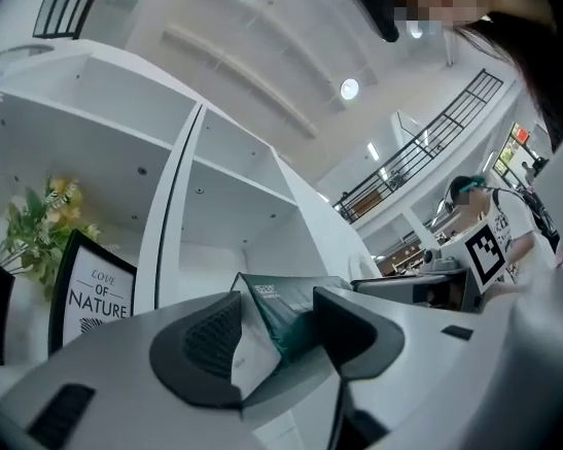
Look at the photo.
What's the range from the camera to the pack at <287, 306>? Use feet. Number only.
0.3
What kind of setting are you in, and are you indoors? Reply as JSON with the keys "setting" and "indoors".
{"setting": "bright white room with shelves and an upper level with a railing", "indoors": true}
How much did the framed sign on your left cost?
I can't tell what the framed sign cost just from seeing it.
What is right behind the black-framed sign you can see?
Yellow flowers with green leaves
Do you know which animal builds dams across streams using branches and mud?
Beavers build dams across streams using branches and mud.
